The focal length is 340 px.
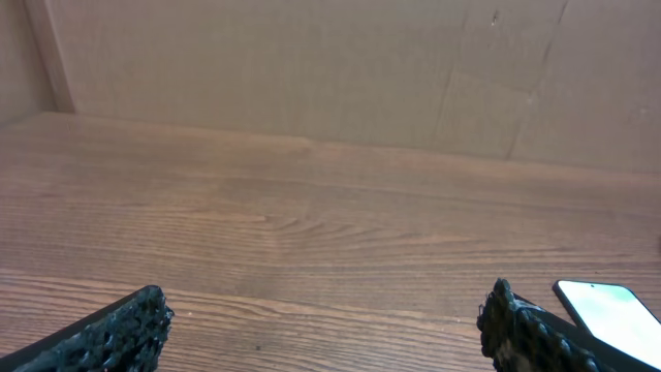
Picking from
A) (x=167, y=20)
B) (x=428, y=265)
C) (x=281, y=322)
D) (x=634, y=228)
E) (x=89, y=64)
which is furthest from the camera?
(x=89, y=64)

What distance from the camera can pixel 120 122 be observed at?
0.616 metres

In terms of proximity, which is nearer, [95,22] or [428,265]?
[428,265]

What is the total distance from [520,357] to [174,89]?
64.2 centimetres

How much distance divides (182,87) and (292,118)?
0.659 ft

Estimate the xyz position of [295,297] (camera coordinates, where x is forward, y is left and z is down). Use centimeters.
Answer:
(30.4, 3.2, 10.0)

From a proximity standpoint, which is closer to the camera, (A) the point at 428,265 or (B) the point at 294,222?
(A) the point at 428,265

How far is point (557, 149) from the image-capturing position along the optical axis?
2.004 feet

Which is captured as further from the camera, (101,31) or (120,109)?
(120,109)

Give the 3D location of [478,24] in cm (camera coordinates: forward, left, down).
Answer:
(52.0, -23.0, -25.3)

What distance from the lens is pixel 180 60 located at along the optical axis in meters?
0.568

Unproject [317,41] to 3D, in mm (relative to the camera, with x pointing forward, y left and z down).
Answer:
(543, 23, -234)

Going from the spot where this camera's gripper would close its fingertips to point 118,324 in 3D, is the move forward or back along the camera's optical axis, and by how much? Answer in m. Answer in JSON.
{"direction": "back", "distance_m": 0.021}

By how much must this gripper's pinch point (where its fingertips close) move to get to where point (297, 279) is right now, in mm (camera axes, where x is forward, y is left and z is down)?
(227, 31, 56)

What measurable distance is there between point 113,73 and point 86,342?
66.0 centimetres

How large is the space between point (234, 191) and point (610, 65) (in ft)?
2.047

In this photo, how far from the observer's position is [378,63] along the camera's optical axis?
0.555m

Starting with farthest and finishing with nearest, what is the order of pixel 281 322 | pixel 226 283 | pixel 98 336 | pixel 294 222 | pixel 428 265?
1. pixel 294 222
2. pixel 428 265
3. pixel 226 283
4. pixel 281 322
5. pixel 98 336

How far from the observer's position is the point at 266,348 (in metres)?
0.258

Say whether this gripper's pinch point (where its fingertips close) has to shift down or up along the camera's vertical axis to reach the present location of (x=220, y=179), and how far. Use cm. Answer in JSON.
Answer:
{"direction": "up", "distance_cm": 4.4}

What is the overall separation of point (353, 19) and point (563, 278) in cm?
45.2

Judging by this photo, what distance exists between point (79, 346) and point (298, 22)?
1.804 feet

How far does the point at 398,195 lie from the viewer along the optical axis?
1.554 ft

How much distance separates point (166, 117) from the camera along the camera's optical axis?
24.35 inches

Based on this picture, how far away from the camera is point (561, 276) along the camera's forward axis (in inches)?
14.09

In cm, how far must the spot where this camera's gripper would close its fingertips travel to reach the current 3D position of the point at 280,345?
19.3

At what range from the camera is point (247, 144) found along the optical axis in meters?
0.580
